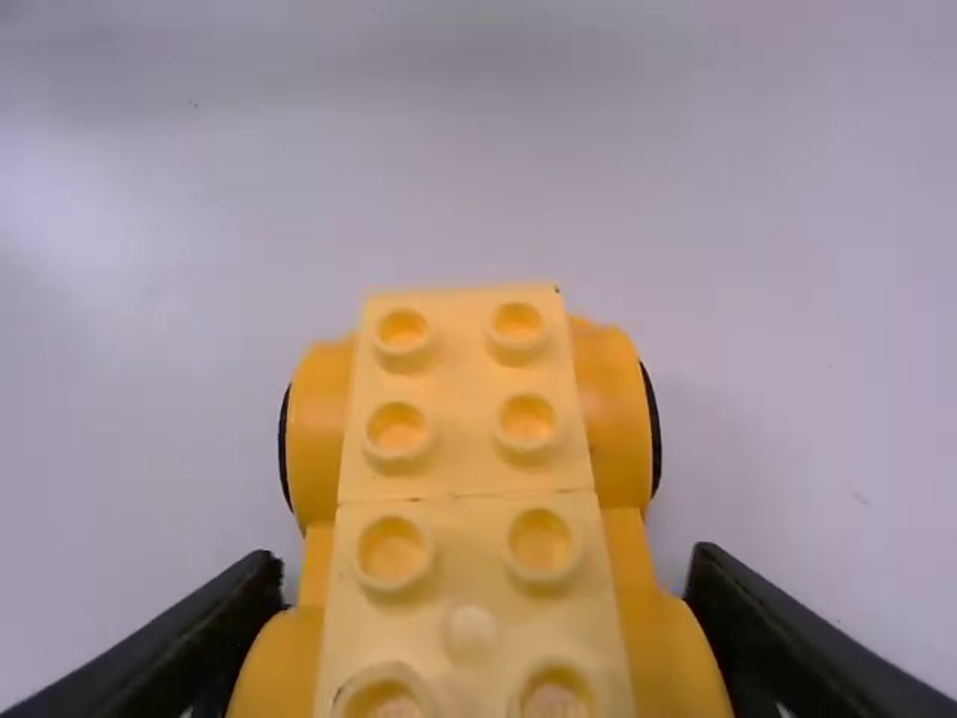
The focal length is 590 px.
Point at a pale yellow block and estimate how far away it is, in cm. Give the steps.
Location: (464, 599)
Opposite edges: (328, 604), (615, 604)
Size in the image = 615 - 328 = 287 px
Actual size ≈ 3.2 cm
Distance from the camera = focal length · actual size / size in the image = 590 · 3.2 / 287 = 6.6 cm
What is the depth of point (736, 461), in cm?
11.4
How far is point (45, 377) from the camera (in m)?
0.14
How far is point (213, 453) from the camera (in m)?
0.12
